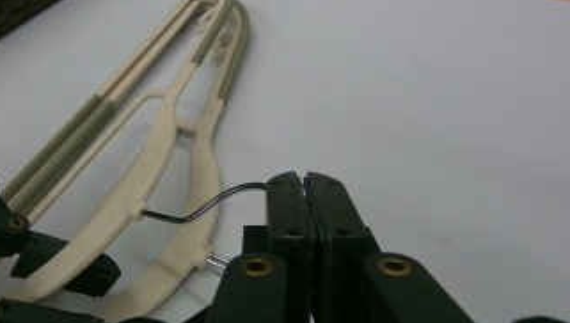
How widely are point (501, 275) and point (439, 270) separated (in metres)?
0.025

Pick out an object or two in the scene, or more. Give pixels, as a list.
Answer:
- thin wire hook (203, 208)

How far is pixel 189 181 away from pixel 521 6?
260 millimetres

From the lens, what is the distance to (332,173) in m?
0.212

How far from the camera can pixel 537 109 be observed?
0.223 metres

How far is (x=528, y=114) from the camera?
0.222 m

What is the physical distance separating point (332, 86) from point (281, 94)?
0.111 feet

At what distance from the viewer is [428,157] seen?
0.692 feet

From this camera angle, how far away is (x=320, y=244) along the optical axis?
0.078 m

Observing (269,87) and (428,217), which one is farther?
(269,87)

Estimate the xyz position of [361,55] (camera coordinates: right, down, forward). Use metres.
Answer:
(0.052, -0.072, 0.271)

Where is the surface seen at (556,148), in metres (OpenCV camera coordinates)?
(0.140, -0.007, 0.205)

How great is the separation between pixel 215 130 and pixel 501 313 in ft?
0.581

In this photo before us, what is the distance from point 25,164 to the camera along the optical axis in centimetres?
24.4

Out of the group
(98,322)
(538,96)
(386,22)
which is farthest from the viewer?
(386,22)

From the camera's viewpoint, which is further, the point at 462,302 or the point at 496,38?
the point at 496,38

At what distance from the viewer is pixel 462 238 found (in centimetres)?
18.0

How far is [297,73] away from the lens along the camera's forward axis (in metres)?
0.268
